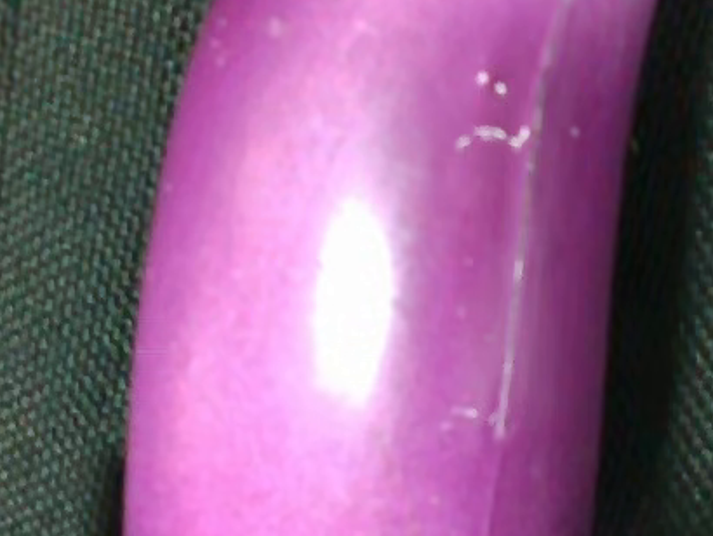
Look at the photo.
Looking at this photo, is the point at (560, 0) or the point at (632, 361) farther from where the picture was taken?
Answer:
The point at (632, 361)
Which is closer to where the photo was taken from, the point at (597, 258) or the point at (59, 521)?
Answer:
The point at (597, 258)
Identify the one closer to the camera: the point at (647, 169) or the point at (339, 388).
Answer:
The point at (339, 388)
